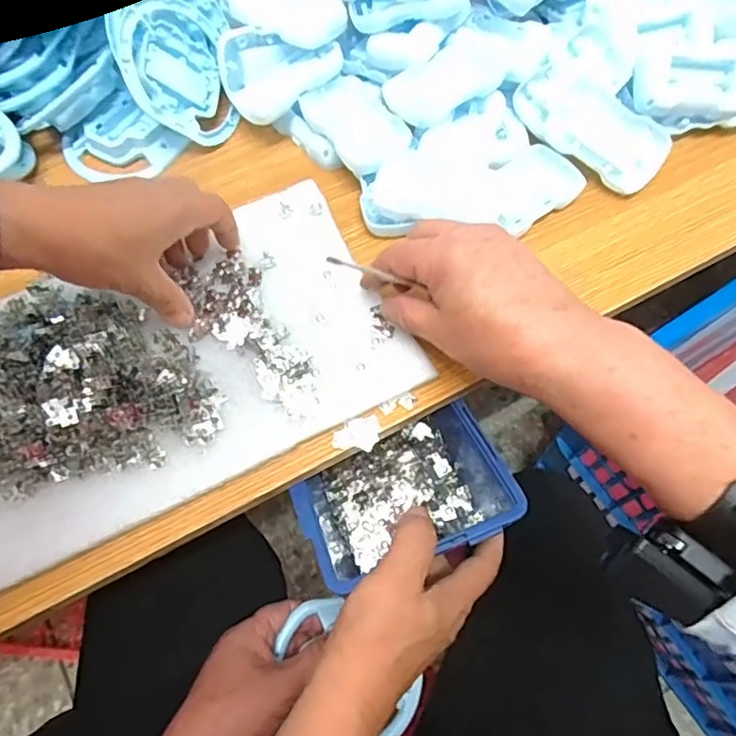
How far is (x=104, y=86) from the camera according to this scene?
17.90 inches

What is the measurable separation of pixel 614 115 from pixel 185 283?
343mm

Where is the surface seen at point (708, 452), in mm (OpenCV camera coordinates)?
(153, 38, 262)

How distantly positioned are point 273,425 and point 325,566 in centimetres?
8.7

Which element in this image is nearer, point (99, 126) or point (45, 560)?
point (45, 560)

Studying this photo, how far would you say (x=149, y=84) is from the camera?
426 millimetres

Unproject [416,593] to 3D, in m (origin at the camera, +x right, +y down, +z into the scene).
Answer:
(0.024, 0.112, 0.288)

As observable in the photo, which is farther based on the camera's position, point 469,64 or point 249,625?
point 469,64

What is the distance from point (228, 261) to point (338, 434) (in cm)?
15.1

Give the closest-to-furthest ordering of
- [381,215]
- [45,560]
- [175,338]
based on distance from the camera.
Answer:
1. [45,560]
2. [175,338]
3. [381,215]

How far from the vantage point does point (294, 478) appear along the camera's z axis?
35.0 centimetres

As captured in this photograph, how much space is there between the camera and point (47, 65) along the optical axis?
1.507 feet

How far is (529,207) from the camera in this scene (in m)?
0.43

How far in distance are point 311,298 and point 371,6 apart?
245 millimetres

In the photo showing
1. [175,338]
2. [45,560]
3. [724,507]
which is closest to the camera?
[724,507]

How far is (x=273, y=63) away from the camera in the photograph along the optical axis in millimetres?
472

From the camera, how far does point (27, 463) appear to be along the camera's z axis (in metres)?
0.33

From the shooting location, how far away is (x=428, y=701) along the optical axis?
513mm

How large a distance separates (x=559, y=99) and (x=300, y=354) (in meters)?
0.29

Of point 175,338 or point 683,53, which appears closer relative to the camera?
point 175,338

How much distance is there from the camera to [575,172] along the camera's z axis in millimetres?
431

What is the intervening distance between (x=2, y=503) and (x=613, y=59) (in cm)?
52.2

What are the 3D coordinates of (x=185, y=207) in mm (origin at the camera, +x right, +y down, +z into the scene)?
(-106, -94, 338)
